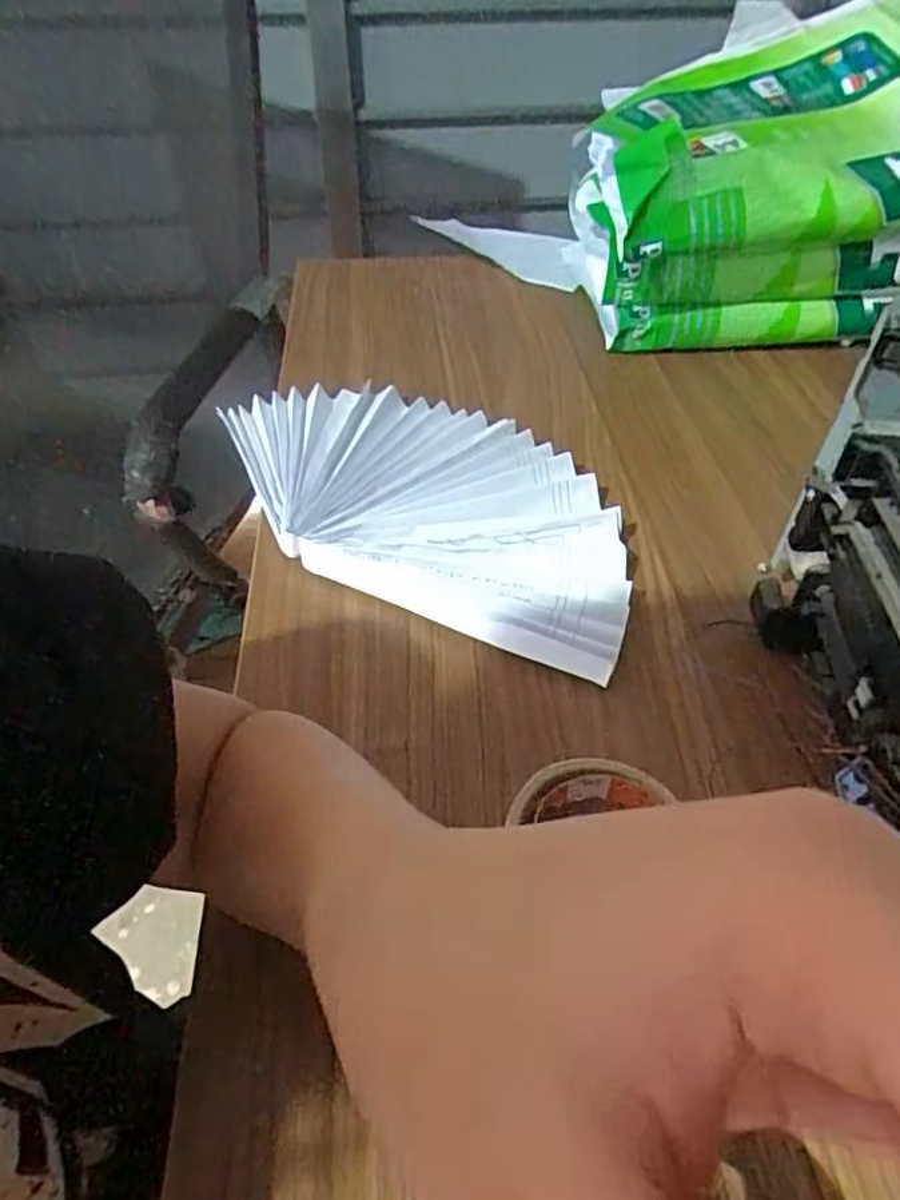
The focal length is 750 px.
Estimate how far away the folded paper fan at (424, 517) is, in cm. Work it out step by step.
Edges: (219, 416), (632, 583)
True size ≈ 31.5 cm
Size in the image = √((632 - 219)² + (583 - 416)²) = 445 px
Depth = focal length × true size / size in the image = 750 × 31.5 / 445 = 53.1 cm
